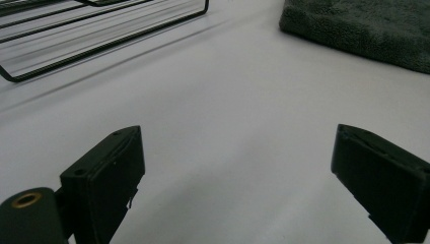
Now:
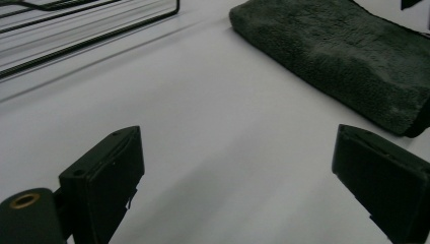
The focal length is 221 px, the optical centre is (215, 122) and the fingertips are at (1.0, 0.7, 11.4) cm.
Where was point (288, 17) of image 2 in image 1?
[329, 9]
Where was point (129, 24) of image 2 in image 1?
[159, 24]
